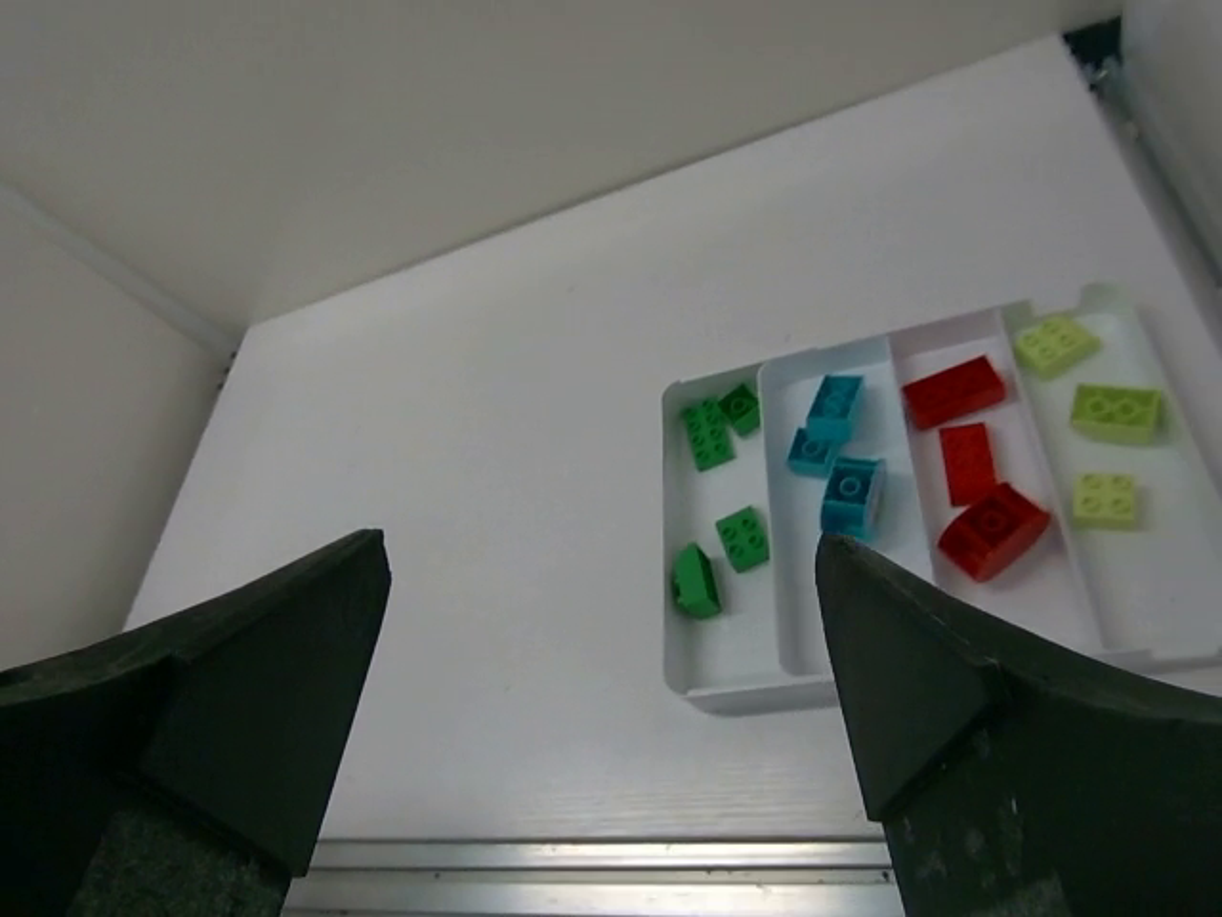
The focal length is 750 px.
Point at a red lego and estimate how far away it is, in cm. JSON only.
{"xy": [969, 386], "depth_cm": 53.9}
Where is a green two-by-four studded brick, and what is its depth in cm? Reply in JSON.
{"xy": [1058, 342], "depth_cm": 53.4}
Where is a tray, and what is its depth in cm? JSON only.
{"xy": [1121, 597], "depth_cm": 44.8}
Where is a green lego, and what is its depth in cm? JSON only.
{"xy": [1110, 415], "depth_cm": 49.2}
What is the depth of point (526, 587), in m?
0.649
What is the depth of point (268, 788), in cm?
10.2
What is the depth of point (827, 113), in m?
0.802
